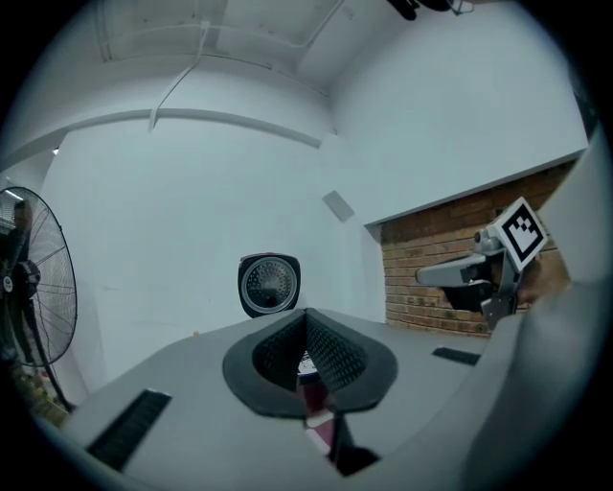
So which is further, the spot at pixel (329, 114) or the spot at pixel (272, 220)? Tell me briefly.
Looks like the spot at pixel (329, 114).
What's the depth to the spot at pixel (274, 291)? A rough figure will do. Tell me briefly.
Looks like 57cm.
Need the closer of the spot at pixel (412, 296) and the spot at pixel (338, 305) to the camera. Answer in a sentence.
It's the spot at pixel (412, 296).
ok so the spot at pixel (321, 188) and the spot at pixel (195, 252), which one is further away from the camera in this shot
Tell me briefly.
The spot at pixel (321, 188), by depth.
